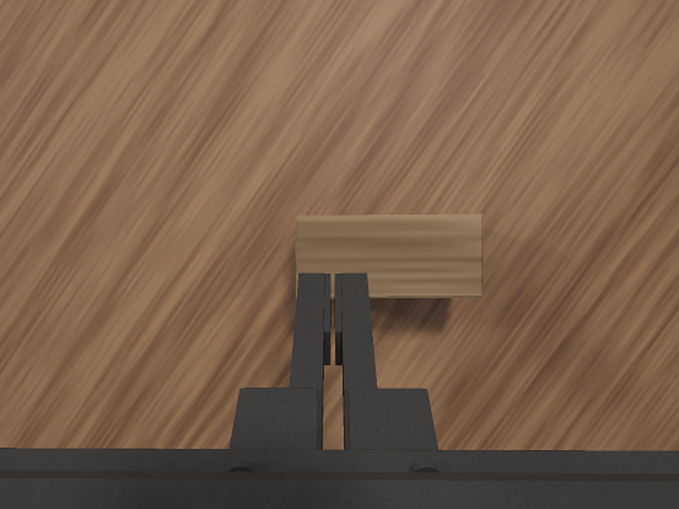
From where the camera is, is point 154,33 the more distant one compared to the block seen at 397,253? Write 1 for yes and 0 for no.
1

How far off is point 302,4 from whoever took this picture in inches?
Roughly 9.1 inches from the viewpoint.

Determine the distance from the block seen at 397,253 to point 673,281. In inches, please.
Somewhere around 5.5 inches.

What's the distance to point 673,281 from the camera position in inches?
9.4 inches or so.

What depth would a depth sensor at the camera report for point 82,396 in inches?
Roughly 9.4 inches from the viewpoint.

How far is point 409,347 from where the picture was taken in inches?
Point 409,347 sits about 9.4 inches away.

Camera-to-point 481,337 range in inches?
About 9.4 inches.

